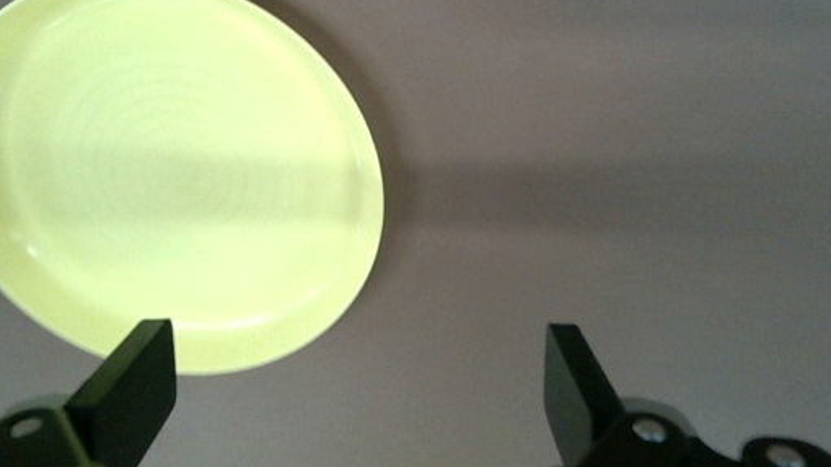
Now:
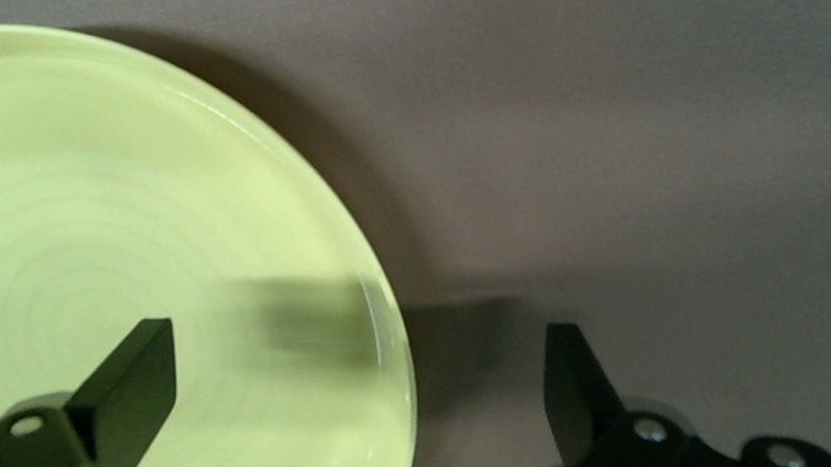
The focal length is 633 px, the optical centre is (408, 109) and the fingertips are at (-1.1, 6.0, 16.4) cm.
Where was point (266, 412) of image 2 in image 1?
[284, 225]
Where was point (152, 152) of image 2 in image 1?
[226, 56]
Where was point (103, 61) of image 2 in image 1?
out of view
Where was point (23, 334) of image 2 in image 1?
[124, 166]
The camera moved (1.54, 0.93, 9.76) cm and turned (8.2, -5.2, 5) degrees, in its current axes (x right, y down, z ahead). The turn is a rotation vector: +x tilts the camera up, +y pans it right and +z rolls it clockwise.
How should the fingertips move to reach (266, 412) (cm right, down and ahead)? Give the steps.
In image 1: (284, 225)
Lens distortion: small
With the camera's turn undone = (284, 225) rotated by (-8.2, 5.2, -5) degrees = (354, 328)
Disparity in x = 354 − 266 = 88 px
Pixels from centre = 354 − 408 = -54 px
Depth = (focal length × move right − pixels from centre × move ahead) / disparity = (633 × 1.54 − (-54) × 9.76) / 88 = (974.82 − (-527.04)) / 88 = 1501.86 / 88 = 17.1 cm
Right of the camera = (x − centre x) × depth / focal length = (266 − 408) × 17.1 / 633 = -3.8 cm
Down from the camera = (y − centre y) × depth / focal length = (412 − 109) × 17.1 / 633 = 8.2 cm
From the fingertips = (right, down, depth) − fingertips = (-3.8, 8.2, 17.1) − (-1.1, 6.0, 16.4) = (-2.7, 2.2, 0.7) cm
Is that point where the fingertips would close? no
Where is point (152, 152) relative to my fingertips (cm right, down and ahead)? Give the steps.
In image 1: (226, 56)
Lens distortion: small
With the camera's turn undone = (226, 56) rotated by (-8.2, 5.2, -5) degrees = (287, 160)
Disparity in x = 287 − 152 = 135 px
Pixels from centre = 287 − 408 = -121 px
Depth = (focal length × move right − pixels from centre × move ahead) / disparity = (633 × 1.54 − (-121) × 9.76) / 135 = (974.82 − (-1180.96)) / 135 = 2155.78 / 135 = 16.0 cm
Right of the camera = (x − centre x) × depth / focal length = (152 − 408) × 16.0 / 633 = -6.5 cm
Down from the camera = (y − centre y) × depth / focal length = (152 − 109) × 16.0 / 633 = 1.1 cm
From the fingertips = (right, down, depth) − fingertips = (-6.5, 1.1, 16.0) − (-1.1, 6.0, 16.4) = (-5.4, -4.9, -0.4) cm
Is that point where the fingertips would close? no
